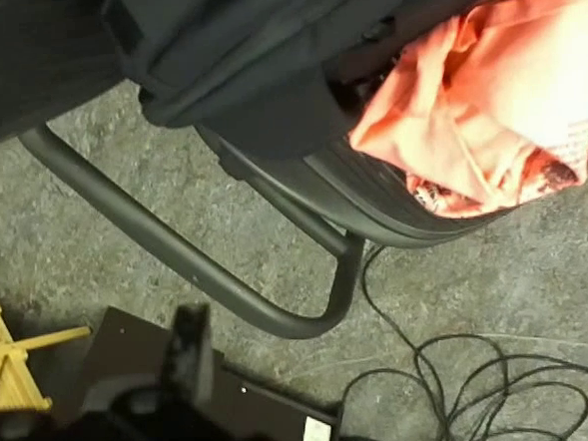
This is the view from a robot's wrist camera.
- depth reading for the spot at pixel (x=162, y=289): 1.6 m
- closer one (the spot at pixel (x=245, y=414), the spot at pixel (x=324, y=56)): The spot at pixel (x=324, y=56)
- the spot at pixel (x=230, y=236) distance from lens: 1.5 m
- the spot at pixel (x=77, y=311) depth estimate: 1.7 m
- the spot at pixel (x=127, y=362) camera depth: 1.6 m
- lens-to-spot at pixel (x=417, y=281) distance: 1.4 m
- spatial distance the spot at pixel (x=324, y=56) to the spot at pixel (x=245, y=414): 1.4 m
